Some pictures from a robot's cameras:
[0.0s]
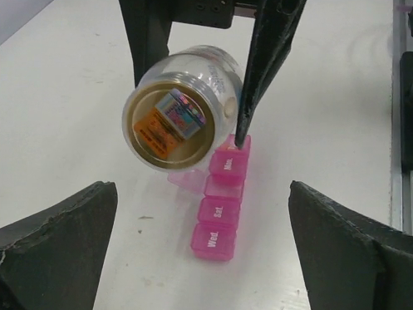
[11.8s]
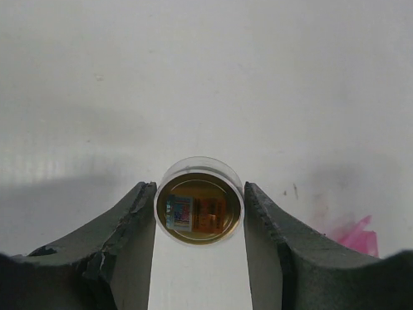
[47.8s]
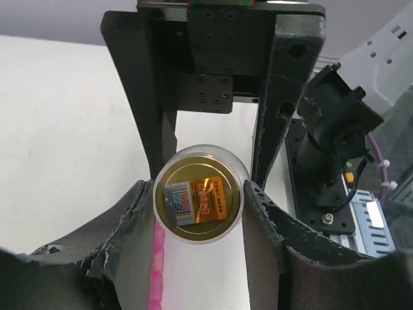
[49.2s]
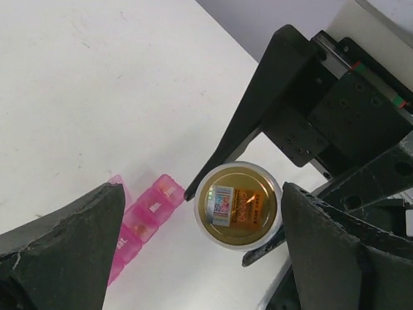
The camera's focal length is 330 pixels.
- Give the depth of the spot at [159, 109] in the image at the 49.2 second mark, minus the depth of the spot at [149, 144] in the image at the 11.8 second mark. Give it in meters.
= 0.266
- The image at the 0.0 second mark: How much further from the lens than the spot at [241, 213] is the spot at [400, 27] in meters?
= 0.155
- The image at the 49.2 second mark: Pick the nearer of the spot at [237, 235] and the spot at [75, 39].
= spot at [237, 235]
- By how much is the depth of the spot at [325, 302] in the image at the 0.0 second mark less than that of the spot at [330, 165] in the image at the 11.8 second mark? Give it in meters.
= 0.237
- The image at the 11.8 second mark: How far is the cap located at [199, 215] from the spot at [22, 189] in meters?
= 0.087
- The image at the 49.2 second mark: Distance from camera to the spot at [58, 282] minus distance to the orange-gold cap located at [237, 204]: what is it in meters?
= -0.070
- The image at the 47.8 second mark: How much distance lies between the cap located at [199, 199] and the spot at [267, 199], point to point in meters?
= 0.033
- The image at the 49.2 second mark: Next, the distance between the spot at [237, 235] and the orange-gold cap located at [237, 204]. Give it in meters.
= 0.014
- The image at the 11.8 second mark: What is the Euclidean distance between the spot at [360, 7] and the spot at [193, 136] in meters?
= 0.330
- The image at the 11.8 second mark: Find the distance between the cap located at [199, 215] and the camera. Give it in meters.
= 0.141
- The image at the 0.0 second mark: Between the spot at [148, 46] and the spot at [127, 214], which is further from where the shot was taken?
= spot at [127, 214]
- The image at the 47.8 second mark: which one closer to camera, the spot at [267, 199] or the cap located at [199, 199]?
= spot at [267, 199]
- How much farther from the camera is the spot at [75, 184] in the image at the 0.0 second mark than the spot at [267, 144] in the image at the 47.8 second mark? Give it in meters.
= 0.211
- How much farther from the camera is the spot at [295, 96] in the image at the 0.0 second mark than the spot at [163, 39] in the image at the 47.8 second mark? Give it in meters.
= 0.256
